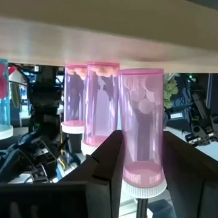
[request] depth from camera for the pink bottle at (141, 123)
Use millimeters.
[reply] 93 mm
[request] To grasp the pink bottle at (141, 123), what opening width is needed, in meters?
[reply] 0.02 m
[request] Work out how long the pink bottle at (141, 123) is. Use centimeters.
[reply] 6 cm
